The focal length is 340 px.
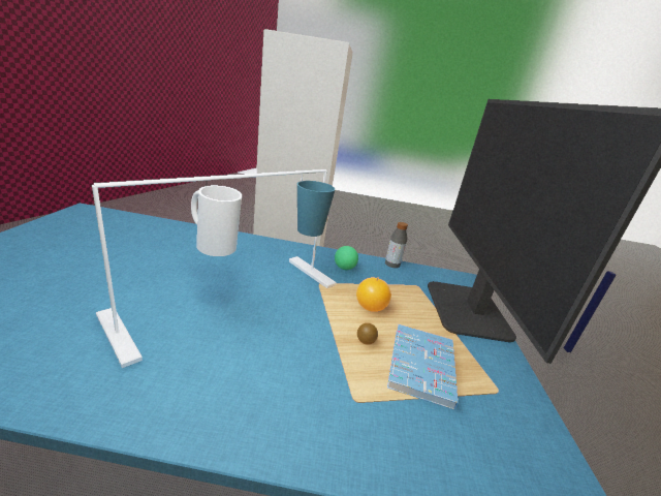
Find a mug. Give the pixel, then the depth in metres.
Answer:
[217,219], 0.575 metres

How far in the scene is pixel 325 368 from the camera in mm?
613

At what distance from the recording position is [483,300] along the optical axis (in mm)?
811

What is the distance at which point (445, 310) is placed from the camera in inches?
32.41

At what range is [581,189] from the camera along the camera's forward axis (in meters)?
0.515

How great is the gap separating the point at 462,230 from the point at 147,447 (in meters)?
0.861

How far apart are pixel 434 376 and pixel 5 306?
0.809 meters

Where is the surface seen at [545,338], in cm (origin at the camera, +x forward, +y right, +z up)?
(54.3, 34.6, -14.5)

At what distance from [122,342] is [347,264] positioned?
544 millimetres

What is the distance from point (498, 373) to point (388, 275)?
15.09 inches

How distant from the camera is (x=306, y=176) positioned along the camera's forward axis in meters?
1.786

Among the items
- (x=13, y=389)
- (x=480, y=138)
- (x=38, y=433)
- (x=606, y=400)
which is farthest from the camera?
(x=606, y=400)

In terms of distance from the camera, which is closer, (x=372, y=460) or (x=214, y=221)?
(x=372, y=460)

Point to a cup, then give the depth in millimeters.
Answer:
(313,207), 713 millimeters

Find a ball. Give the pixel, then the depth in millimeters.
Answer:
[346, 257], 920 millimeters

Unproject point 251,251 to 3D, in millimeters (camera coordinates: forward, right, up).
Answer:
(978, -229, -10)

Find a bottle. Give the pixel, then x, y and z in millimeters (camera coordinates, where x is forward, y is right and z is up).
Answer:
[397,246], at (987, 195, 5)

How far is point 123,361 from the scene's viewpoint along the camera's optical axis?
545 mm

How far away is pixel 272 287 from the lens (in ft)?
2.705

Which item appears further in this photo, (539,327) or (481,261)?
(481,261)

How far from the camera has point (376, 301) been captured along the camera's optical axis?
0.751 metres
